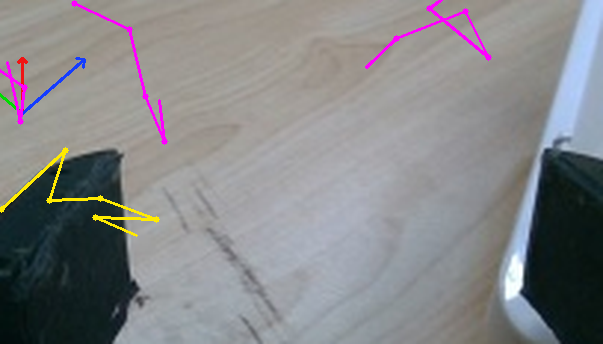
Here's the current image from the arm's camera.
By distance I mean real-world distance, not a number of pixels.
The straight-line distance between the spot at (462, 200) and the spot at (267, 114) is 70 mm.
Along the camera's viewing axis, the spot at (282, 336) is 171 mm out.
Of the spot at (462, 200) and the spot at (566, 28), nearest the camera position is the spot at (462, 200).
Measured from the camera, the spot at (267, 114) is 220 mm away.
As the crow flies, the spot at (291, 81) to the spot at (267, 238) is 66 mm.
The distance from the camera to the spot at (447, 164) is 209 mm.
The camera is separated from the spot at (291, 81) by 230 mm.
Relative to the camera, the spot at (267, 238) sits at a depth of 189 mm.
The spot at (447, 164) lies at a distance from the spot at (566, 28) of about 88 mm.
